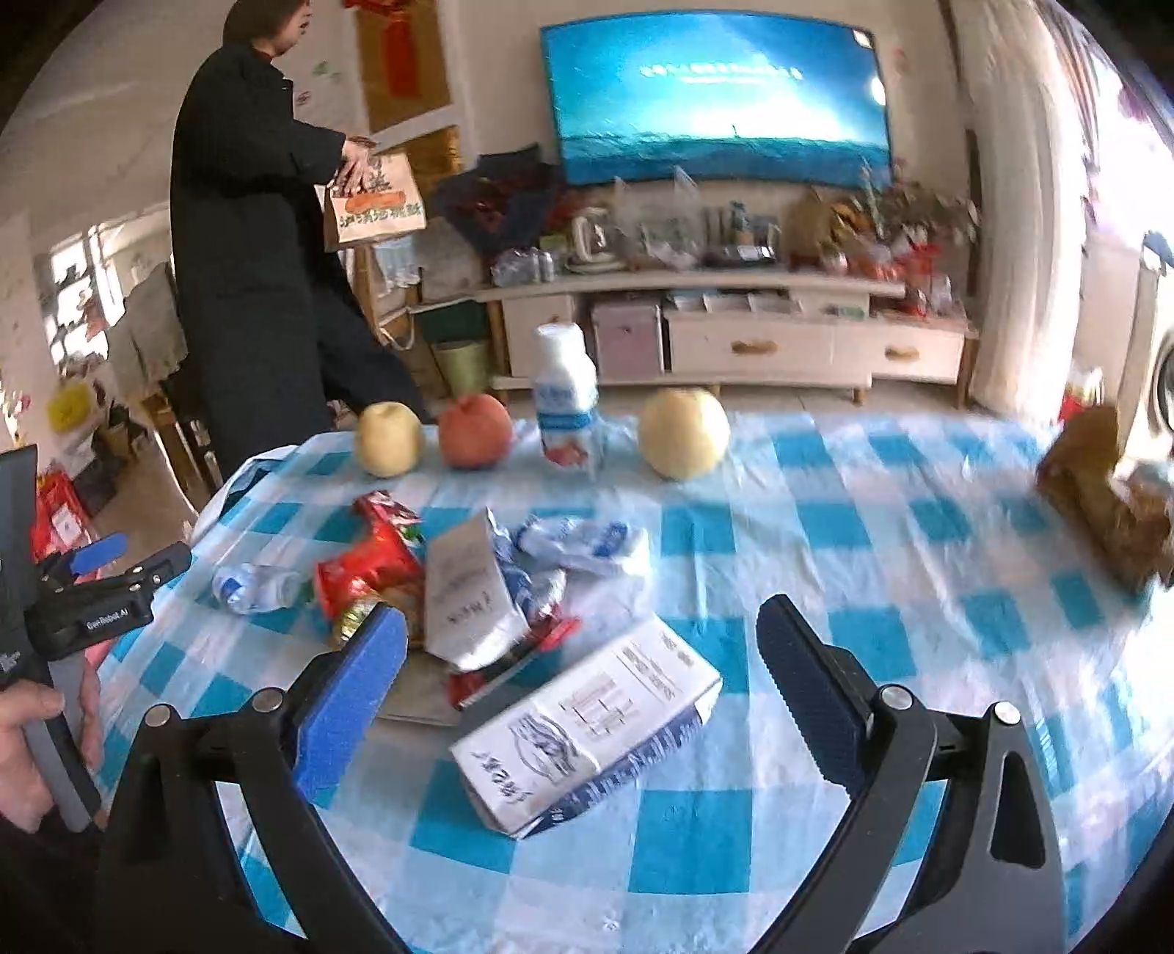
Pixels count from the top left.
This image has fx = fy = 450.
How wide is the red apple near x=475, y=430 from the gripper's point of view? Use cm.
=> Approximately 7.6 cm
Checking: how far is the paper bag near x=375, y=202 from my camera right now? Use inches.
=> Approximately 25.9 in
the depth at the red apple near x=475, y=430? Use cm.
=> Approximately 42.0 cm
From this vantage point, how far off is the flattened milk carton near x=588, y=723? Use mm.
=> Approximately 179 mm
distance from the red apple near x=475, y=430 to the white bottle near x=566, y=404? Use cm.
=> Approximately 10.4 cm
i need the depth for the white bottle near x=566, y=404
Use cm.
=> Approximately 36.6 cm
